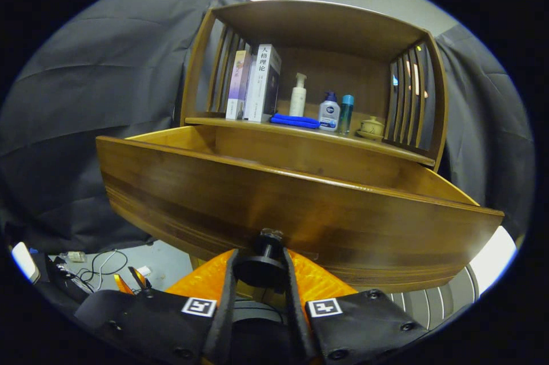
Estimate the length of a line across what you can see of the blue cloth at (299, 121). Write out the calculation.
True span ≈ 13.6 cm
Opposite edges: (270, 117), (320, 124)
Apparent span = √((320 − 270)² + (124 − 117)²) = 50 px
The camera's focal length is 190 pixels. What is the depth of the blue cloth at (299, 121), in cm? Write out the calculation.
Depth = focal length × true span ÷ apparent span = 190 × 13.6 ÷ 50 = 51.7 cm
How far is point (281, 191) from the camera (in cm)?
12.3
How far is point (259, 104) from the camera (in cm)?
44.3
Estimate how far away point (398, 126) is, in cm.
43.2
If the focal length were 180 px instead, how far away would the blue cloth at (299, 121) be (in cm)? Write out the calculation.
Depth = focal length × true span ÷ apparent span = 180 × 13.6 ÷ 50 = 49.0 cm
